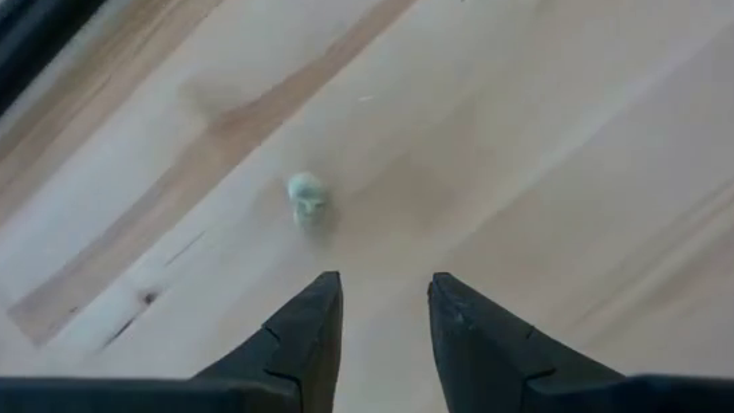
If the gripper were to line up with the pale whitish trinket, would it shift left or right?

left

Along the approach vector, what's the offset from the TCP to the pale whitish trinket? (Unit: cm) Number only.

8.5

